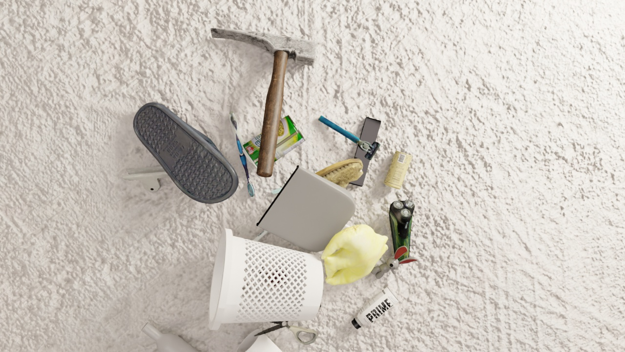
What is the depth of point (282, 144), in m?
0.91
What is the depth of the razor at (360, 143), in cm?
96.2
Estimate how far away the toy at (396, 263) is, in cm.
99.3
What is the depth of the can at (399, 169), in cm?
98.0
